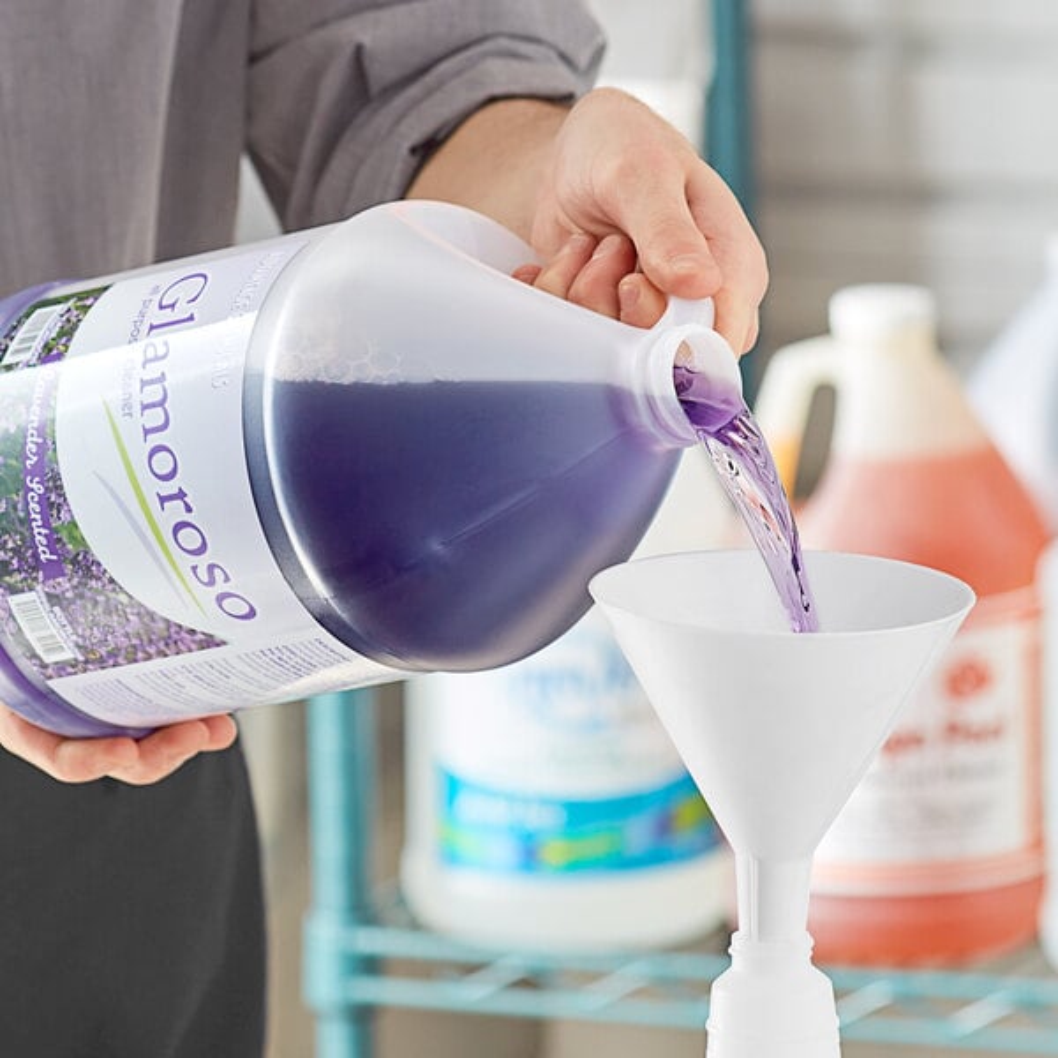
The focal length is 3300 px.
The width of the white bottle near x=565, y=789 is 0.16 m.
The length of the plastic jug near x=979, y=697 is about 0.32 m.
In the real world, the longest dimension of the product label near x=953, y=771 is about 0.15 m.
